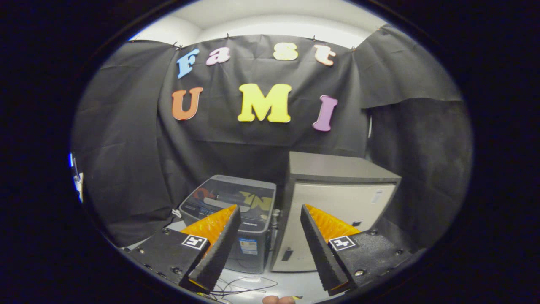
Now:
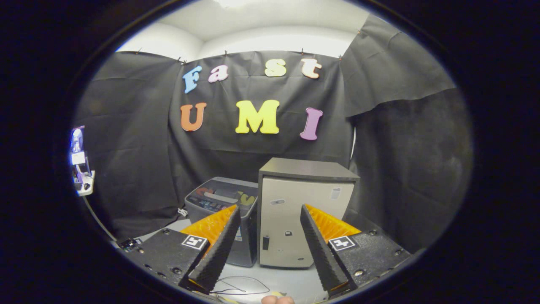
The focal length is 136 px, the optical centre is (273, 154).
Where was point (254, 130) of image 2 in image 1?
[260, 118]
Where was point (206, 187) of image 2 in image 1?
[206, 188]
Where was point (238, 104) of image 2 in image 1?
[241, 87]
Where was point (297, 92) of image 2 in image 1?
[310, 78]
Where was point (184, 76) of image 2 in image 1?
[178, 60]
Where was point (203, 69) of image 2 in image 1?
[201, 52]
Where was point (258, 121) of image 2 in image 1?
[266, 108]
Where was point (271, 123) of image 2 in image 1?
[281, 110]
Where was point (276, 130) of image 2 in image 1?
[287, 118]
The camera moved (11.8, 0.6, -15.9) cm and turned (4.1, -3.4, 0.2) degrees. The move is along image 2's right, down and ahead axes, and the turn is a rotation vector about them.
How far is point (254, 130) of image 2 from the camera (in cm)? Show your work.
In image 1: (260, 118)
Lens distortion: too large to triangulate
Estimated depth ≈ 105.6 cm
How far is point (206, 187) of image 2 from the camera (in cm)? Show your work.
In image 1: (206, 188)
Lens distortion: too large to triangulate
Estimated depth ≈ 74.2 cm
